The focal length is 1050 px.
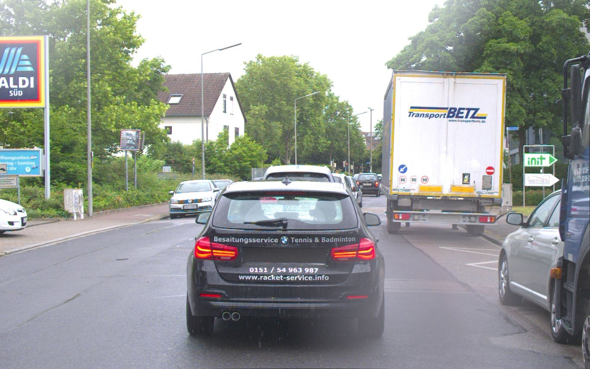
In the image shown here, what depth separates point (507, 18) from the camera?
56.0 m

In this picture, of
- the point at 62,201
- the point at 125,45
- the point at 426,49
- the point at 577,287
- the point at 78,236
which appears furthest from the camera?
the point at 426,49

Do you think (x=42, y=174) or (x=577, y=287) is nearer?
(x=577, y=287)

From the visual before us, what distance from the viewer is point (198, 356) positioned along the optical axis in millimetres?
8524

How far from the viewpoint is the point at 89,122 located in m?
46.9

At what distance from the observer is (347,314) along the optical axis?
8.57 meters

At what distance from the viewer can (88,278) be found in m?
15.4

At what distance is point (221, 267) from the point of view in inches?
338

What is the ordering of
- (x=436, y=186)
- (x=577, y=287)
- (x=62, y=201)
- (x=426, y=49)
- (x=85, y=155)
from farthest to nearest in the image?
1. (x=426, y=49)
2. (x=85, y=155)
3. (x=62, y=201)
4. (x=436, y=186)
5. (x=577, y=287)

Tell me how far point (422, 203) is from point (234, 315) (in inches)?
615

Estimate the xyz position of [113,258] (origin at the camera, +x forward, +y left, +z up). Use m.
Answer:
(19.19, 3.26, -1.40)

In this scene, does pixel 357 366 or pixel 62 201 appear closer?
pixel 357 366

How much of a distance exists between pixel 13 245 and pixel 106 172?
2270cm

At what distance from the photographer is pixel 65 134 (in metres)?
42.7

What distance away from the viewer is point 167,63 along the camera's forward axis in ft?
186

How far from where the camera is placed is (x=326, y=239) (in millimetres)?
8591

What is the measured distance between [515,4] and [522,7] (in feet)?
1.33

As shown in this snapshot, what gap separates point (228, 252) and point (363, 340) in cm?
134

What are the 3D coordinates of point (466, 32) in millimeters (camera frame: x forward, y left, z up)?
(52959, -8749, 7417)

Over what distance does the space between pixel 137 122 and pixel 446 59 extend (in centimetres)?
1611

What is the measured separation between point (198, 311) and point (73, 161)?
34433mm

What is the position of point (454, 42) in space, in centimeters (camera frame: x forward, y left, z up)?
(5274, -807, 685)

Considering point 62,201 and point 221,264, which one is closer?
point 221,264
